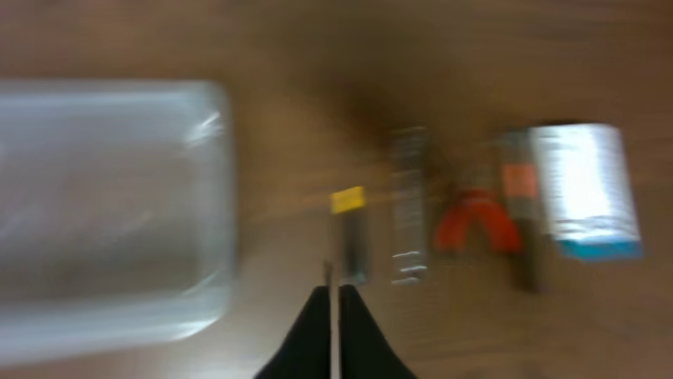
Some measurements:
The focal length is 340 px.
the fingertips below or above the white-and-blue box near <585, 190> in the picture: below
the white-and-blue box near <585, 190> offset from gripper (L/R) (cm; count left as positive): -29.4
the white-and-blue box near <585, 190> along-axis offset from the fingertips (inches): 11.5
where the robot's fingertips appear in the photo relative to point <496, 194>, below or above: below
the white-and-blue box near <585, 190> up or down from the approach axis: down
